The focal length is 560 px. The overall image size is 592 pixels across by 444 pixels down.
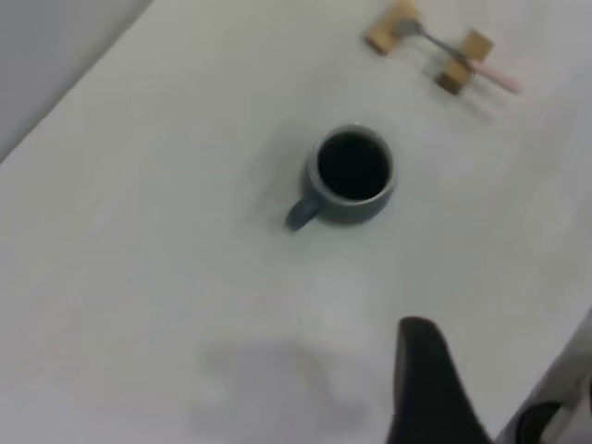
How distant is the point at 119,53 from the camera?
0.644 m

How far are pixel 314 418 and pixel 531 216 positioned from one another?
31.4 centimetres

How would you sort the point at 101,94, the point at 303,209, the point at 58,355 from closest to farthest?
the point at 303,209, the point at 58,355, the point at 101,94

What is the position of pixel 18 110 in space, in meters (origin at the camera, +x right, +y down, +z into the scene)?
(-0.302, -0.126, 0.611)

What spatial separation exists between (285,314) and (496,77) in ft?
1.114

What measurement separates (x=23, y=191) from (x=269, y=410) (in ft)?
1.141

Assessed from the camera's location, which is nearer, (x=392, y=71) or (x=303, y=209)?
(x=303, y=209)

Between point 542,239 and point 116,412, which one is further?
point 542,239

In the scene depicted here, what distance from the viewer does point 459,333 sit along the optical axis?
1.931 feet

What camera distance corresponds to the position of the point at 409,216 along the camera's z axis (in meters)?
0.614

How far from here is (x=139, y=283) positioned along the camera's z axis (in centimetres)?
59.3

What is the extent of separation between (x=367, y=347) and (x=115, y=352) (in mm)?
257

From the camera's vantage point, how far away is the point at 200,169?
62.0 cm

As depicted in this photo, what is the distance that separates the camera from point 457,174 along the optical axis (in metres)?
0.625

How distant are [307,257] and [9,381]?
1.060 ft

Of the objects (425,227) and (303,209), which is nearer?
(303,209)

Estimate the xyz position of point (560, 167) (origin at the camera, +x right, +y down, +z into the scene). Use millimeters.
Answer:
(283, -67, 629)

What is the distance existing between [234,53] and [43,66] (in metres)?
0.203

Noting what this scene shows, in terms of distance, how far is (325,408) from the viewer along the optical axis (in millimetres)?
571

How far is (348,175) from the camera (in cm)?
58.3

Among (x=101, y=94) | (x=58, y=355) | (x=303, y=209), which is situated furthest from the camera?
(x=101, y=94)

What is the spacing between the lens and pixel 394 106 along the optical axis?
64.0cm

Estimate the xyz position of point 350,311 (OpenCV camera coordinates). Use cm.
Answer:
(5.0, 8.6, 59.1)
